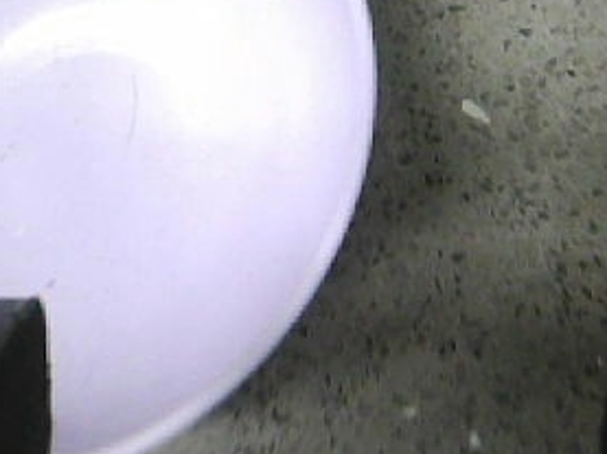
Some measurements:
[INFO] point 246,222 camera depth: 225 mm
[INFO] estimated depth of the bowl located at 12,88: 245 mm
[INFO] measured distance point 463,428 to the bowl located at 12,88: 124 mm
